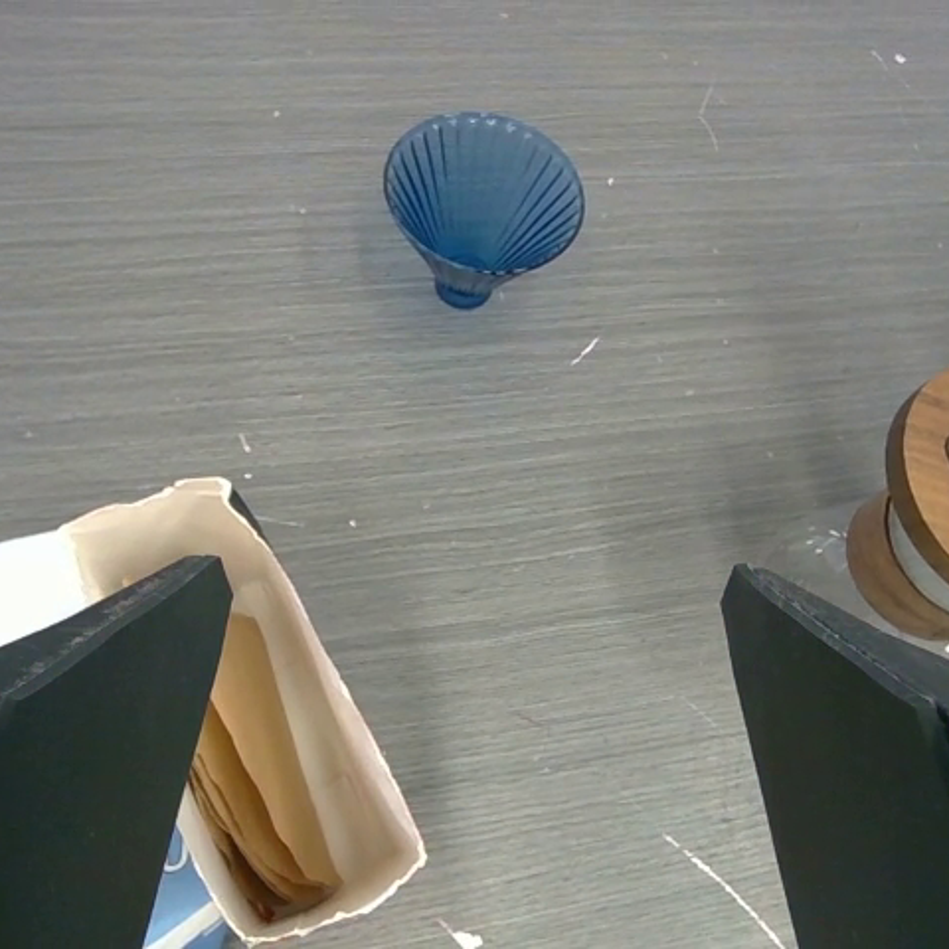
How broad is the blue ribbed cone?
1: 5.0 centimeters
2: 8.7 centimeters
2
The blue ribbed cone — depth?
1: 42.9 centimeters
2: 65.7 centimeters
1
